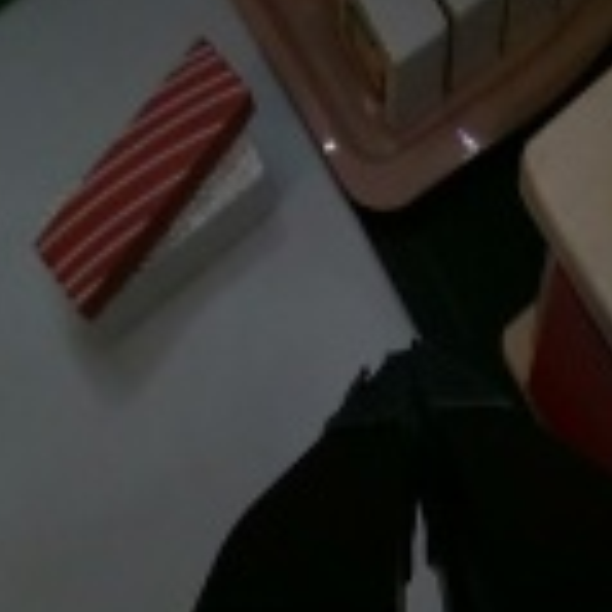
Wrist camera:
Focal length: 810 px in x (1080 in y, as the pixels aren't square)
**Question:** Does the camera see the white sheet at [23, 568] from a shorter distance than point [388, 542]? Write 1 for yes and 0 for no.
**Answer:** 0

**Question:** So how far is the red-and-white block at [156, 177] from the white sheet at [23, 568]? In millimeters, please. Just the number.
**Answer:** 108

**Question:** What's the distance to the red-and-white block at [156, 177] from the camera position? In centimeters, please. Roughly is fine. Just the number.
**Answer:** 27

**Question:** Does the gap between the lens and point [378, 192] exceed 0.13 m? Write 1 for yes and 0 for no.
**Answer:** 1

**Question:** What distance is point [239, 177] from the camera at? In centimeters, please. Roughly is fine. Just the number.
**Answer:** 28

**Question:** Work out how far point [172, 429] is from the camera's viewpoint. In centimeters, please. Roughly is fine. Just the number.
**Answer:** 28

